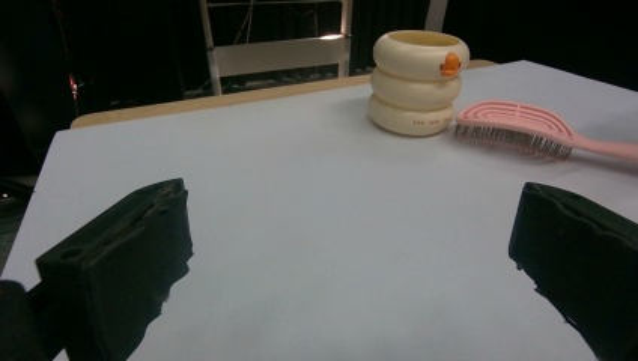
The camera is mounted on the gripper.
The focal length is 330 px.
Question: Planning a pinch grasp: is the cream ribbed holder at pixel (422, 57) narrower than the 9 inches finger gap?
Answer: yes

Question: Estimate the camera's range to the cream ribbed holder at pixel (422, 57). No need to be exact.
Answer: 32 centimetres

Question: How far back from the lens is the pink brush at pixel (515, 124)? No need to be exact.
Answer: 34 centimetres

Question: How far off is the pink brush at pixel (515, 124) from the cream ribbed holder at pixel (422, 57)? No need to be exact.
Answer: 12 centimetres

